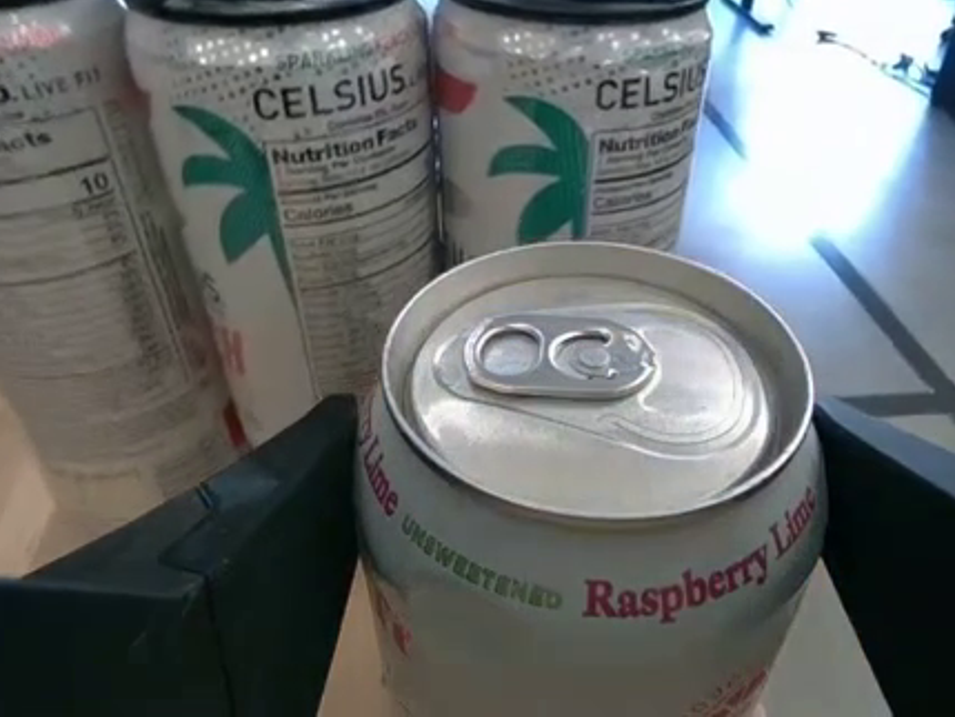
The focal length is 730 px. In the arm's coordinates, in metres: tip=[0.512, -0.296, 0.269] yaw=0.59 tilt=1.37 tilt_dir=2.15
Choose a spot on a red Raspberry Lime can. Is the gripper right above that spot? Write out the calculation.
Red Raspberry Lime can: at (594, 394)
Spot straight below the gripper: (602, 438)
Offset right in the image ≈ -0.004 m
Offset up in the image ≈ -0.013 m (as if seen from straight overhead; perspective puts the point's pixel above the landing spot)
Image right, in the arm's axes = (cos(yaw), sin(yaw)) = (cos(0.59), sin(0.59)) = (0.831, 0.556)
Image up, in the arm's axes = (-sin(yaw), cos(yaw)) = (-0.556, 0.831)
Move = offset right × image right + offset up × image up = -0.004 × (0.831, 0.556) + (-0.013) × (-0.556, 0.831) = (0.004, -0.013) m
New position = tip + move = (0.512, -0.296) + (0.004, -0.013) = (0.516, -0.309) m
Distance to move = √(0.004² + (-0.013)²) = 0.014 m
Lined up (within 0.02 m)? 0.014 < 0.02, so yes
